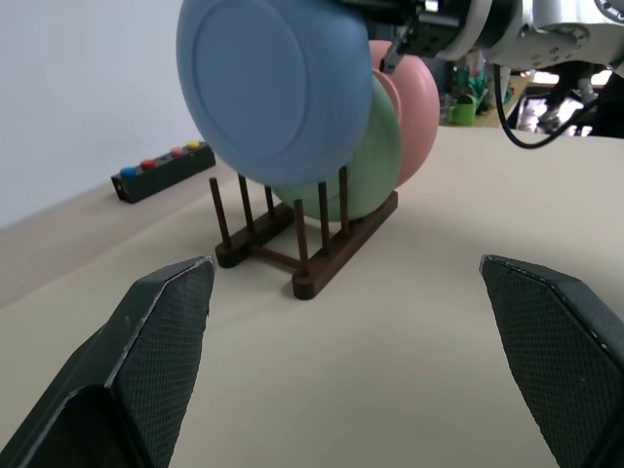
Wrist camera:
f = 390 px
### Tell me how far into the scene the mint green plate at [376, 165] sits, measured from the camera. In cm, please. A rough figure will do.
36 centimetres.

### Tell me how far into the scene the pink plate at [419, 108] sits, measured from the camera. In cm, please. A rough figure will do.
42 centimetres.

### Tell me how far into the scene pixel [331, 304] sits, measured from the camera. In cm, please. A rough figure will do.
35 centimetres.

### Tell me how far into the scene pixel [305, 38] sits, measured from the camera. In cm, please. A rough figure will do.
25 centimetres.

